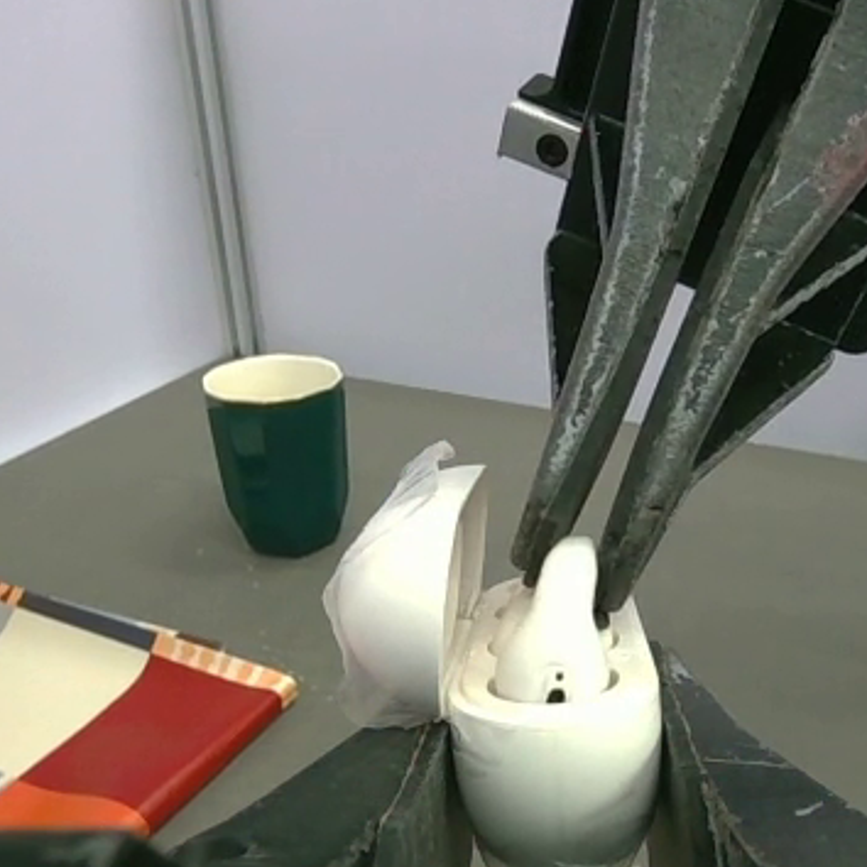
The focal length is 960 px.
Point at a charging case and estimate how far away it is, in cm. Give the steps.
Position in the image: (559, 772)
Opposite edges: (387, 506), (646, 831)
Size in the image = sqrt((646 - 387)^2 + (831 - 506)^2) = 416 px
True size: about 4.7 cm
Distance = focal length * true size / size in the image = 960 * 4.7 / 416 = 10.8 cm
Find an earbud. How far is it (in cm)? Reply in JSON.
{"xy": [549, 655], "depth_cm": 10.6}
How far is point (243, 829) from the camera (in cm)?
8.0
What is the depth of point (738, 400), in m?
0.15
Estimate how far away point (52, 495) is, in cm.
69.1
